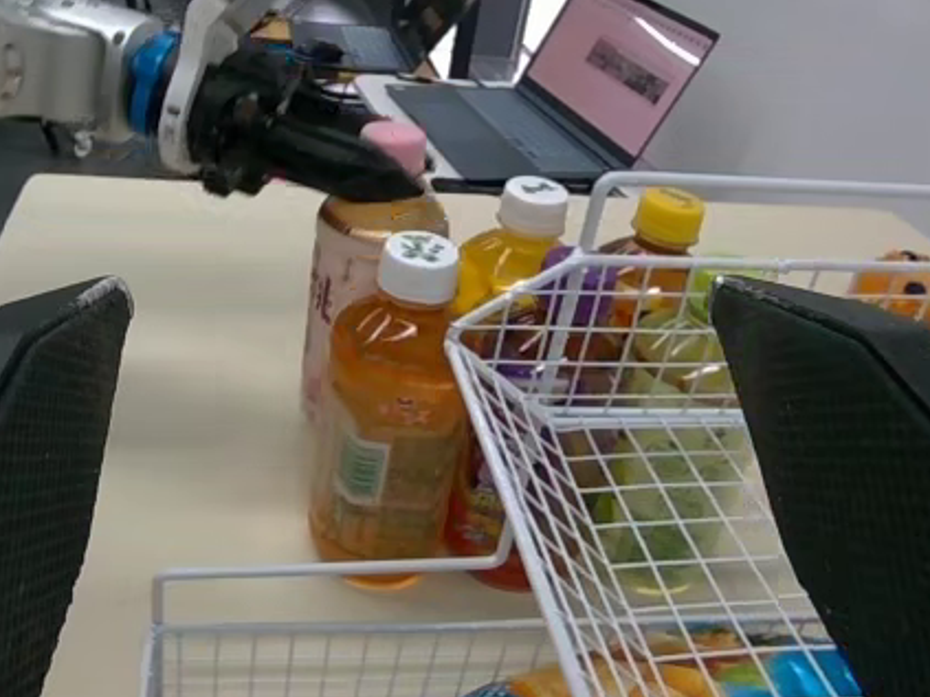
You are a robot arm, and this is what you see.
How much is the width of the cap @ (416, 262), in centimeters? -> 3.1 cm
Depth comparison between the laptop @ (616, 60) and the cap @ (416, 262): which is farther? -> The laptop
